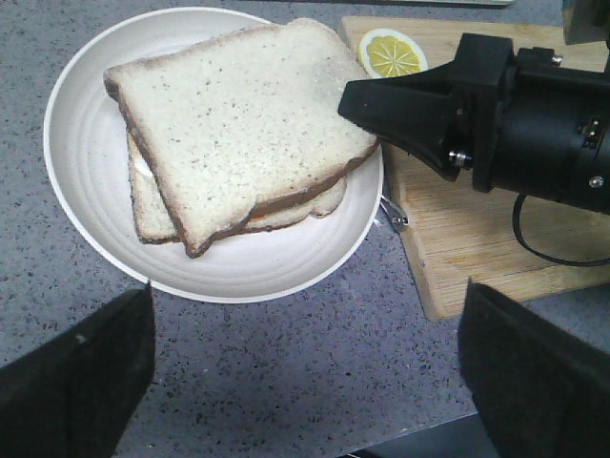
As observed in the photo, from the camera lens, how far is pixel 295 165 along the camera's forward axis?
255 millimetres

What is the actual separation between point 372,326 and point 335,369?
1.41 inches

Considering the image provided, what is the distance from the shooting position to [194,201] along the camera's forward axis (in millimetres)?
233

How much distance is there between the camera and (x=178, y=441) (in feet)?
0.760

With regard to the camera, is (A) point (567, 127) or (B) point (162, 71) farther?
(B) point (162, 71)

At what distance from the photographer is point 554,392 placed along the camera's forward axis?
0.074m

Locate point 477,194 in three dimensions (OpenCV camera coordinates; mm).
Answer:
(123, -10, 336)

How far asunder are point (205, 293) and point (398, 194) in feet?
0.487

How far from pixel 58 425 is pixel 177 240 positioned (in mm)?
193

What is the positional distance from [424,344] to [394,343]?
0.069 feet

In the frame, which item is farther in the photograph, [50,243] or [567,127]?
[50,243]

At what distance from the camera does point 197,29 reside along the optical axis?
31.2 centimetres

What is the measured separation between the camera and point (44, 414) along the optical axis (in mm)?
67

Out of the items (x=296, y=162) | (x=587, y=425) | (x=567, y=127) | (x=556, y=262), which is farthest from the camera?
(x=556, y=262)

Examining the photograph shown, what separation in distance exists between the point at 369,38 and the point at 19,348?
0.300m

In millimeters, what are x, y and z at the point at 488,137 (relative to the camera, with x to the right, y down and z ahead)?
(78, -30, 201)

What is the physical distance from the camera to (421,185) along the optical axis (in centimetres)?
32.3

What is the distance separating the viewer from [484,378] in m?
0.093

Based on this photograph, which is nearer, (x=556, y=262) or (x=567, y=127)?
(x=567, y=127)

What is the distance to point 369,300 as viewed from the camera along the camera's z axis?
293 millimetres

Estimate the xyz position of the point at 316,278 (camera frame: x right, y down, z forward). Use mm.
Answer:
(6, 40, 263)

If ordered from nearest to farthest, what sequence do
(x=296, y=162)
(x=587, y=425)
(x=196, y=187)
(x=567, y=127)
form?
(x=587, y=425), (x=567, y=127), (x=196, y=187), (x=296, y=162)
